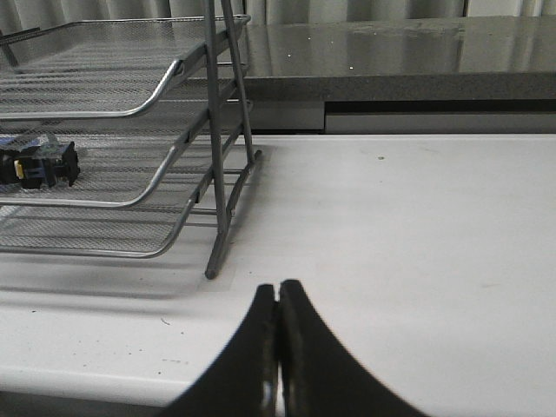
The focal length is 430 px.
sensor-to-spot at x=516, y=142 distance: 617 millimeters
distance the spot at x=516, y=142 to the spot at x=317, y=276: 413 millimeters
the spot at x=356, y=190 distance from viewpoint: 520 millimeters
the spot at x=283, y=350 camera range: 88 millimeters
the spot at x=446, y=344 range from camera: 314 millimeters
